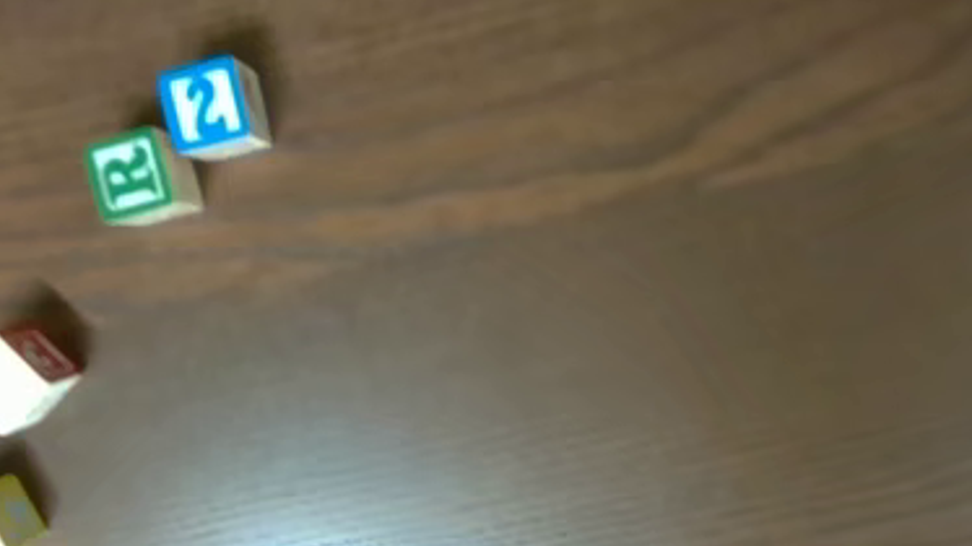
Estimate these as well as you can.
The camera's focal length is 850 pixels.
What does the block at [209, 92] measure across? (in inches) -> Approx. 1.4 inches
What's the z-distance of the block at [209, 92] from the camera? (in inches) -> Approx. 12.1 inches
